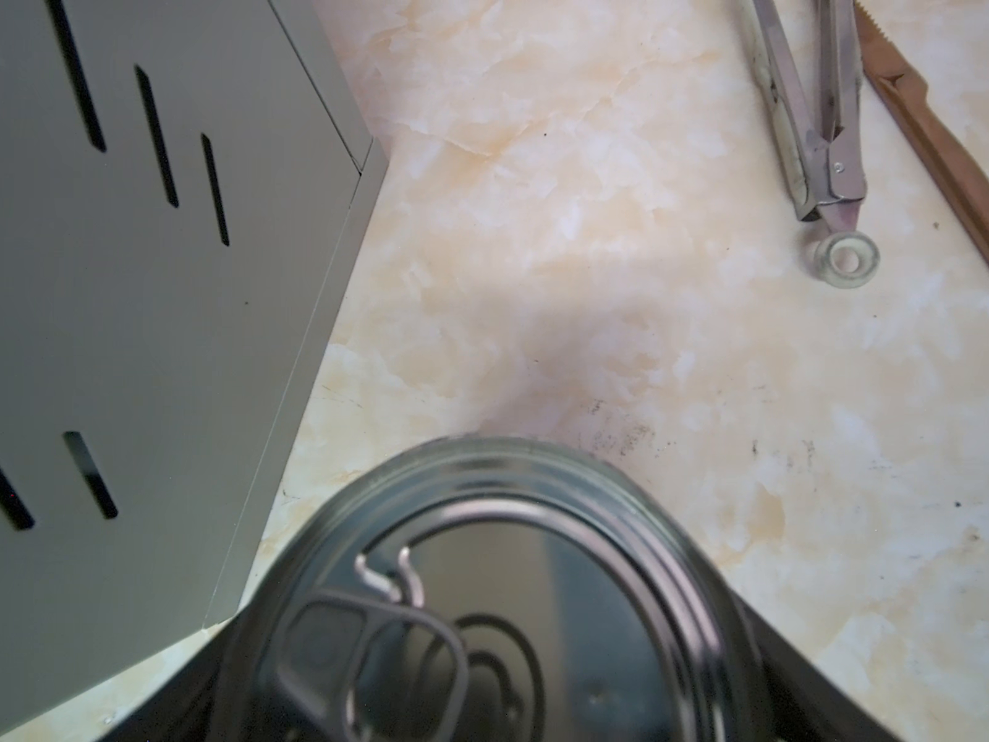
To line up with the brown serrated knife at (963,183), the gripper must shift right.
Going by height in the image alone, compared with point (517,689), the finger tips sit higher.
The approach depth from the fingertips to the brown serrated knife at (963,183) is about 14 centimeters.
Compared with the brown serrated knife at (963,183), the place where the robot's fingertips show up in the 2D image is lower.
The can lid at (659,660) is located 4 centimeters from the end effector's fingertips.
